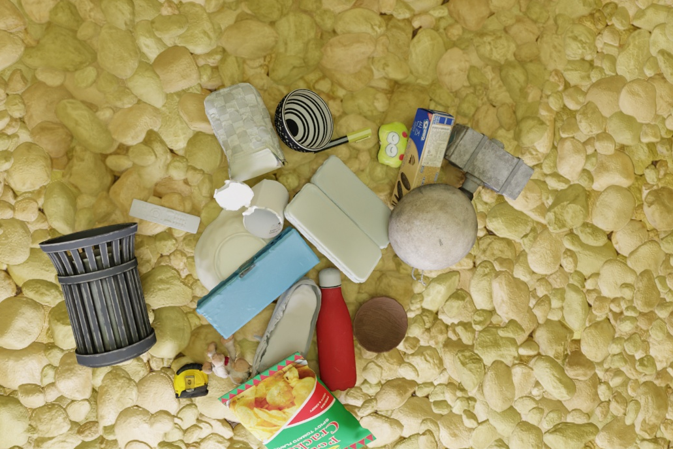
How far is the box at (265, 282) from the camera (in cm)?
112.1
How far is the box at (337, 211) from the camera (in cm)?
115.6
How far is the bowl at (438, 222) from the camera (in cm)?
114.3
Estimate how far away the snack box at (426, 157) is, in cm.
117.5
